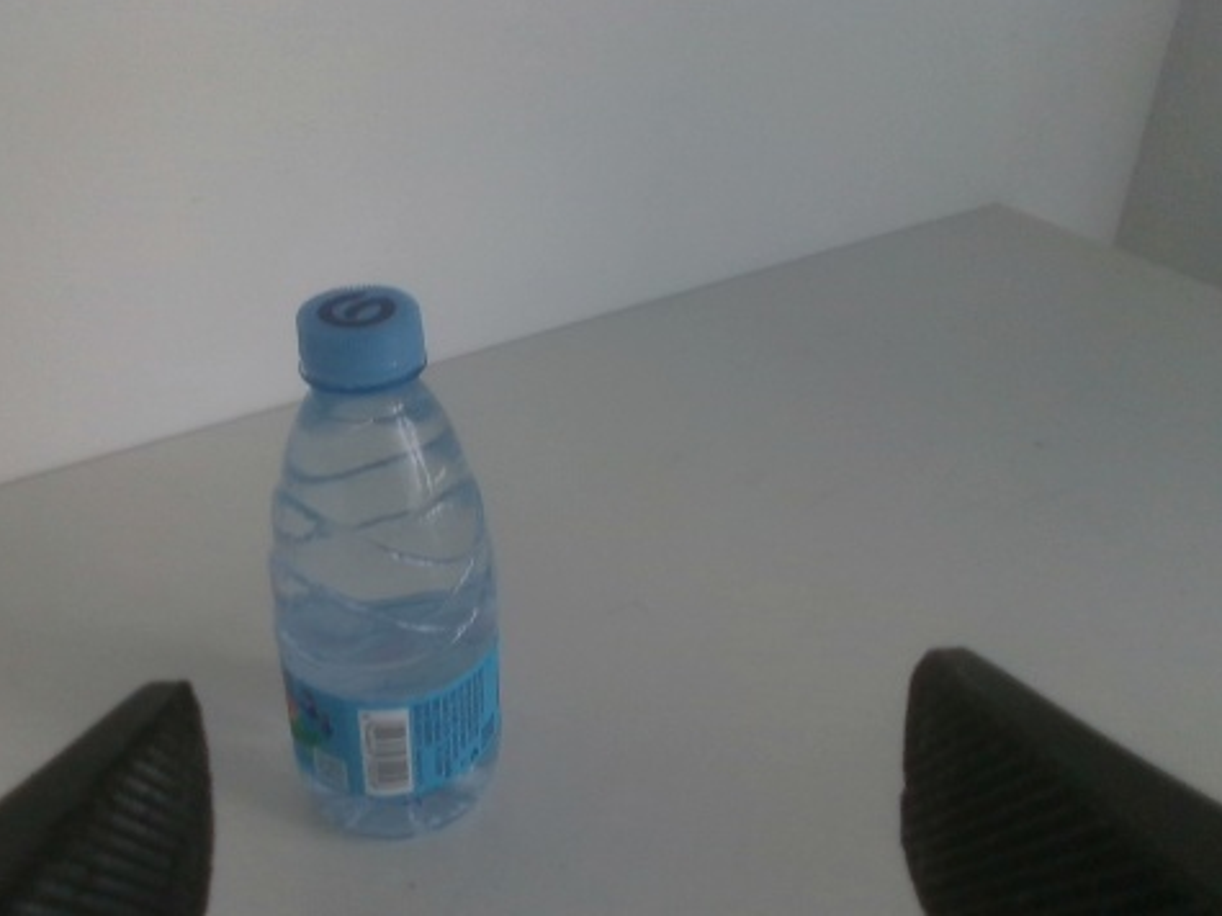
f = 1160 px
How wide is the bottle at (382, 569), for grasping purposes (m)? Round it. I'd estimate 0.07 metres.
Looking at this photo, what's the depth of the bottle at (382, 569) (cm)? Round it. Its depth is about 32 centimetres.
